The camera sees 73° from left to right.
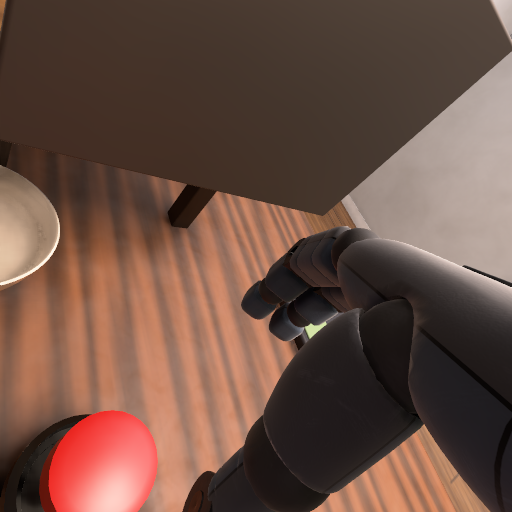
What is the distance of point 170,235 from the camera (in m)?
0.520

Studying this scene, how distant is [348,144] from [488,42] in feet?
0.417

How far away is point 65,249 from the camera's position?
0.404 m

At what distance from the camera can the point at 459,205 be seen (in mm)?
2434

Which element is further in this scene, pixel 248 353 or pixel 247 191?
pixel 248 353

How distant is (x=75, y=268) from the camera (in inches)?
15.67

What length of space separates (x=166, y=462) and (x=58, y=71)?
1.117ft

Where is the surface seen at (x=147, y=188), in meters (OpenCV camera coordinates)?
(-0.172, -0.107, 0.548)

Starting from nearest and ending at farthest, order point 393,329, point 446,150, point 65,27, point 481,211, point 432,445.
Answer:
point 393,329
point 65,27
point 432,445
point 481,211
point 446,150

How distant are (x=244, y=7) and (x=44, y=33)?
0.103m

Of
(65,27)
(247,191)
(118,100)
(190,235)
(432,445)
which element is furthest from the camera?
(432,445)

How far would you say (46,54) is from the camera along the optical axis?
0.176 meters

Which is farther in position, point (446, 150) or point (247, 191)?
point (446, 150)

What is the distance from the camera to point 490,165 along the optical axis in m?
2.312

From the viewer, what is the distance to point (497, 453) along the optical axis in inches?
1.79

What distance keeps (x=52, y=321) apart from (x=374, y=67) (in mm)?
371

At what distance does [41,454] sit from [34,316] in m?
0.126

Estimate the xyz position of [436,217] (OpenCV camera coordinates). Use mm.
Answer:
(1325, -283, 2541)

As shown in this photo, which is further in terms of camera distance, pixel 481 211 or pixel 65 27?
pixel 481 211

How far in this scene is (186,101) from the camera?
226mm

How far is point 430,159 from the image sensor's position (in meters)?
2.599

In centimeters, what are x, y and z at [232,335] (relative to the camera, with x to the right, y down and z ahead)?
(-3.3, 11.1, 48.4)

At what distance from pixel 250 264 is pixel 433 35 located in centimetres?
41.2
